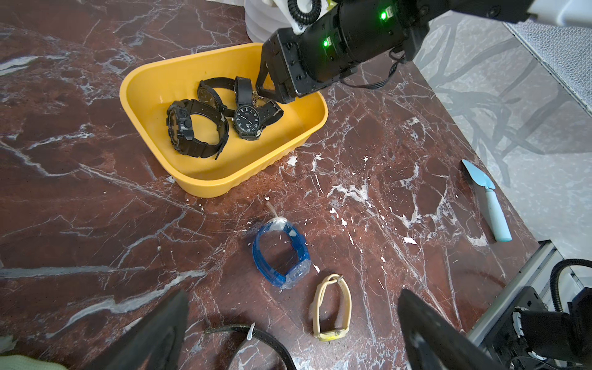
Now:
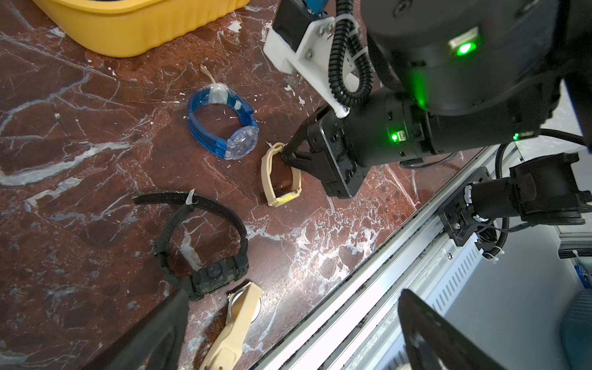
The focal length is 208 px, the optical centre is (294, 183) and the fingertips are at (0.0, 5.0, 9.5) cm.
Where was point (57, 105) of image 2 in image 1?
[160, 239]
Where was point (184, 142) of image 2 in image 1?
[246, 268]
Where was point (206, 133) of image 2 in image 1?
[264, 259]
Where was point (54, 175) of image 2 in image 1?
[147, 303]
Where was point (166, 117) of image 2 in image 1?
[235, 244]
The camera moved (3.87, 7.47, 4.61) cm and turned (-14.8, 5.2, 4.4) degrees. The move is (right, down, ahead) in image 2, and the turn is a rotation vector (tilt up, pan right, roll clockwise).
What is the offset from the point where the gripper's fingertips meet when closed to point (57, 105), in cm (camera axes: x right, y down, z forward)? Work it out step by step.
In image 1: (160, 239)
Lens distortion: small, but non-square pixels can throw off triangulation
Depth by eye ≈ 18.0 cm
Right of the camera ≈ -20.7 cm
Down from the camera ≈ -6.4 cm
Offset = (right, down, depth) − fingertips = (-20.7, -6.4, 18.0) − (0.0, 5.0, 9.5) = (-20.7, -11.4, 8.5) cm
Between the fingers? no
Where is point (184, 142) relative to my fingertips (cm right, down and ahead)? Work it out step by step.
In image 1: (246, 268)
Lens distortion: small, but non-square pixels can throw off triangulation
Depth by eye ≈ 21.6 cm
Right of the camera ≈ -11.5 cm
Down from the camera ≈ -4.0 cm
Offset = (right, down, depth) − fingertips = (-11.5, -4.0, 21.6) − (0.0, 5.0, 9.5) = (-11.5, -9.0, 12.1) cm
Between the fingers? no
